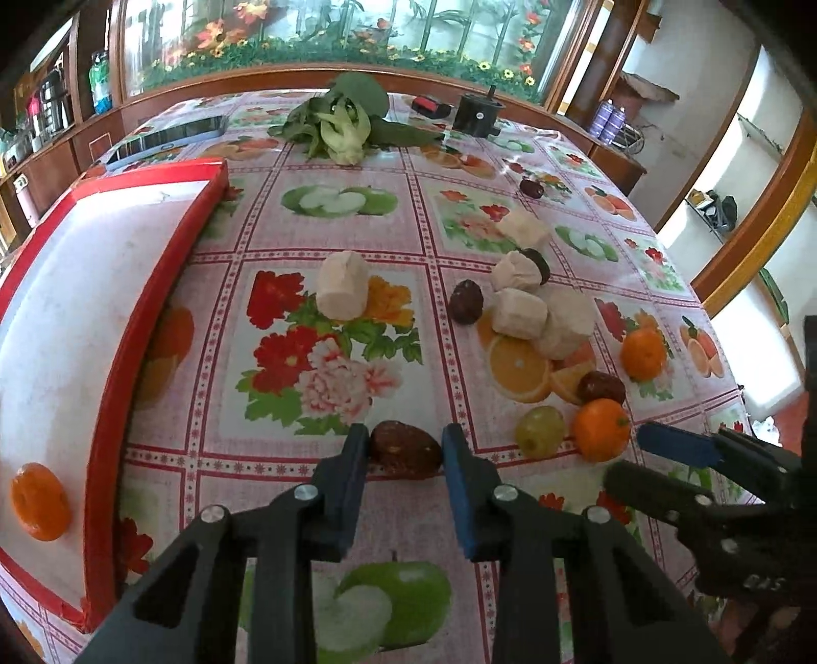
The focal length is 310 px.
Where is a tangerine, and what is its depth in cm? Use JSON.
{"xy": [600, 429], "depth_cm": 12.8}
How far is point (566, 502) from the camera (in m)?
0.127
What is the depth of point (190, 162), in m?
0.168
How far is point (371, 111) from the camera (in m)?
0.282
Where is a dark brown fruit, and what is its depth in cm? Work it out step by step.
Position in the image: (401, 448)
Edge pixels: (397, 473), (413, 426)
Span in the image = sqrt((413 - 397)^2 + (473 - 426)^2) = 50 px
Physical span ≈ 1.9 cm
Distance from the camera = focal length * physical span / span in the image = 310 * 1.9 / 50 = 11.8 cm
